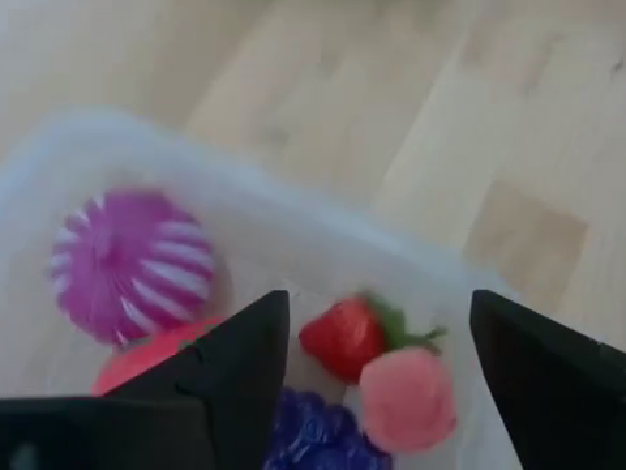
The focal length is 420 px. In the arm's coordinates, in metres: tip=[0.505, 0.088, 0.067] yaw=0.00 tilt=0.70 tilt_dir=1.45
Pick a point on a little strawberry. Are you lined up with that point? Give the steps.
Little strawberry: pixel (347, 336)
Where the gripper would land if lowered vertically: (364, 332)
Gap right in the image ≈ -0.005 m
Gap up in the image ≈ -0.001 m
Image right, in the arm's axes = (cos(yaw), sin(yaw)) = (cos(0.00), sin(0.00)) = (1.000, 0.000)
Image up, in the arm's axes = (-sin(yaw), cos(yaw)) = (0.000, 1.000)
Move = gap right × image right + gap up × image up = -0.005 × (1.000, 0.000) + (-0.001) × (0.000, 1.000) = (-0.005, -0.001) m
Target = tip + move = (0.505, 0.088) + (-0.005, -0.001) = (0.500, 0.087) m
Distance to move = √((-0.005)² + (-0.001)²) = 0.005 m
Lined up (within 0.02 m)? 0.005 < 0.02, so yes
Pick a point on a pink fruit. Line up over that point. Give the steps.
Pink fruit: pixel (406, 400)
Where the gripper would land if lowered vertically: (364, 332)
Gap right in the image ≈ 0.011 m
Gap up in the image ≈ -0.022 m
Image right, in the arm's axes = (cos(yaw), sin(yaw)) = (cos(0.00), sin(0.00)) = (1.000, 0.000)
Image up, in the arm's axes = (-sin(yaw), cos(yaw)) = (0.000, 1.000)
Move = gap right × image right + gap up × image up = 0.011 × (1.000, 0.000) + (-0.022) × (0.000, 1.000) = (0.011, -0.022) m
Target = tip + move = (0.505, 0.088) + (0.011, -0.022) = (0.516, 0.066) m
Distance to move = √(0.011² + (-0.022)²) = 0.025 m
Lined up before the move (within 0.02 m)? 0.025 ≥ 0.02, so no
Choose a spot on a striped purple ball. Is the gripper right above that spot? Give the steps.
Striped purple ball: pixel (134, 265)
Where the gripper would land if lowered vertically: (364, 332)
Gap right in the image ≈ -0.074 m
Gap up in the image ≈ 0.018 m
Image right, in the arm's axes = (cos(yaw), sin(yaw)) = (cos(0.00), sin(0.00)) = (1.000, 0.000)
Image up, in the arm's axes = (-sin(yaw), cos(yaw)) = (0.000, 1.000)
Move = gap right × image right + gap up × image up = -0.074 × (1.000, 0.000) + 0.018 × (0.000, 1.000) = (-0.074, 0.018) m
Target = tip + move = (0.505, 0.088) + (-0.074, 0.018) = (0.431, 0.106) m
Distance to move = √((-0.074)² + 0.018²) = 0.076 m
Lined up (within 0.02 m)? 0.076 ≥ 0.02, so no
